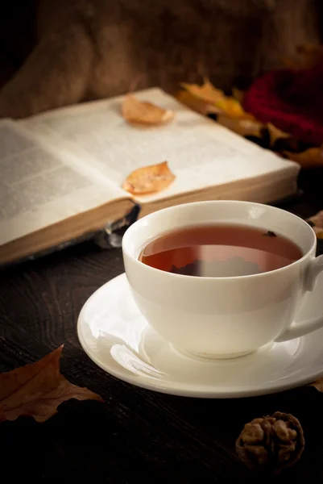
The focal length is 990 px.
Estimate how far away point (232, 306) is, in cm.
48.4
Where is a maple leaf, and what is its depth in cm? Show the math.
Location: (217, 99)
Endpoints: (183, 82), (253, 118)
Span in the image = √((253 - 183)² + (118 - 82)²) = 79 px
Real span ≈ 6.6 cm
Depth = focal length · real span / span in the image = 990 · 6.6 / 79 = 82.7 cm
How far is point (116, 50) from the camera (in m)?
0.864
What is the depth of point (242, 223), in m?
0.539
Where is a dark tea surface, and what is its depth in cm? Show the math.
Location: (220, 252)
Endpoints: (141, 252), (300, 252)
Span in the image = 300 - 141 = 159 px
Real span ≈ 8.4 cm
Depth = focal length · real span / span in the image = 990 · 8.4 / 159 = 52.3 cm
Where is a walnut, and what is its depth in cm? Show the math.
Location: (271, 442)
Endpoints: (237, 453), (302, 431)
Span in the image = √((302 - 237)² + (453 - 431)²) = 69 px
Real span ≈ 3.2 cm
Depth = focal length · real span / span in the image = 990 · 3.2 / 69 = 45.9 cm
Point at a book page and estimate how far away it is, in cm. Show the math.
Location: (159, 144)
Endpoints: (26, 120), (297, 171)
Span in the image = √((297 - 26)² + (171 - 120)²) = 276 px
Real span ≈ 20.4 cm
Depth = focal length · real span / span in the image = 990 · 20.4 / 276 = 73.2 cm
